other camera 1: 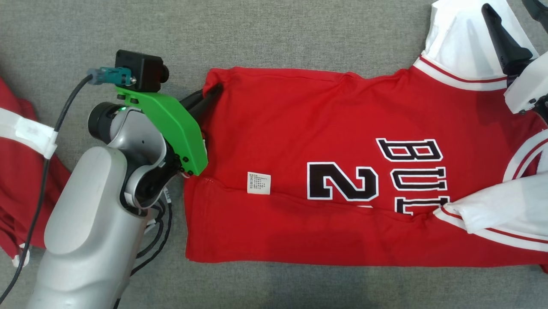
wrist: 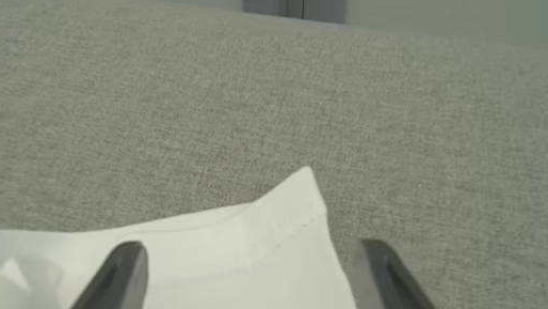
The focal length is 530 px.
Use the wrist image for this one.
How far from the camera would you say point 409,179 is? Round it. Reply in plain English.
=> 17 centimeters from the camera.
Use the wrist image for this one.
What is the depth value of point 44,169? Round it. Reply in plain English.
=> I'd say 16 centimeters.
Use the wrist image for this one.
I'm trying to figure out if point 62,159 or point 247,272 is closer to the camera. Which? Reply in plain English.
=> Point 247,272 is in front.
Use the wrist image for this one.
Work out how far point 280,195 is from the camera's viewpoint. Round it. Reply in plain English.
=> Maybe 15 centimeters.
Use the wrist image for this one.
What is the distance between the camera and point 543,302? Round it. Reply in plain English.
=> Looks like 14 centimeters.
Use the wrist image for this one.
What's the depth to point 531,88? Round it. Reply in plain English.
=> The camera is 20 centimeters from point 531,88.
